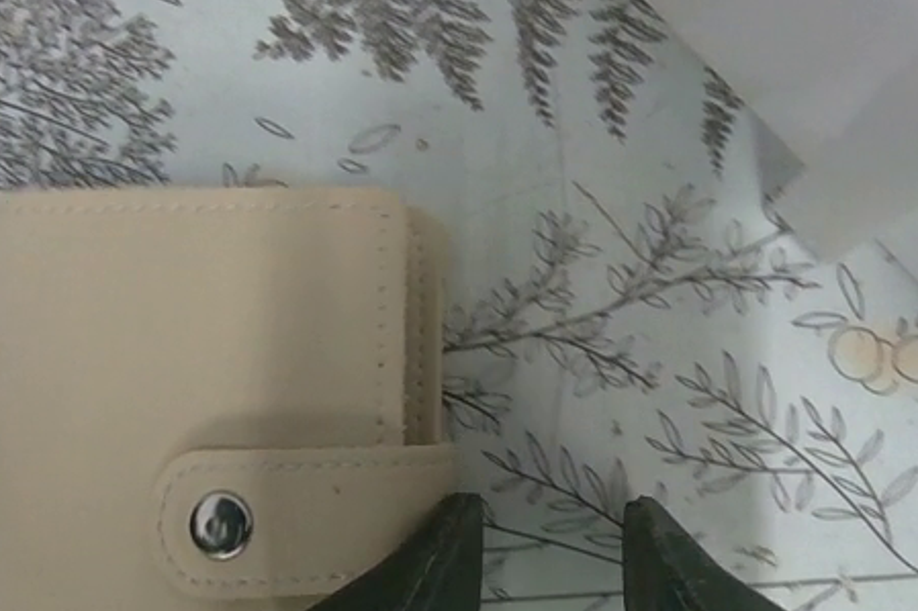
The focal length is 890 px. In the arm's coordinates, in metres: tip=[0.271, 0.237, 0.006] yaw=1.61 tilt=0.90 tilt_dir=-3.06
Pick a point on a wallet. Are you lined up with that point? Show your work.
Wallet: pixel (217, 460)
Spot straight below the gripper: (551, 516)
Gap right in the image ≈ -0.048 m
Gap up in the image ≈ 0.011 m
Image right, in the arm's axes = (cos(yaw), sin(yaw)) = (cos(1.61), sin(1.61)) = (-0.039, 0.999)
Image up, in the arm's axes = (-sin(yaw), cos(yaw)) = (-0.999, -0.039)
Move = gap right × image right + gap up × image up = -0.048 × (-0.039, 0.999) + 0.011 × (-0.999, -0.039) = (-0.009, -0.048) m
Goal = tip + move = (0.271, 0.237) + (-0.009, -0.048) = (0.262, 0.189) m
Length of the move = √((-0.009)² + (-0.048)²) = 0.049 m
Lined up (within 0.02 m)? 0.049 ≥ 0.02, so no
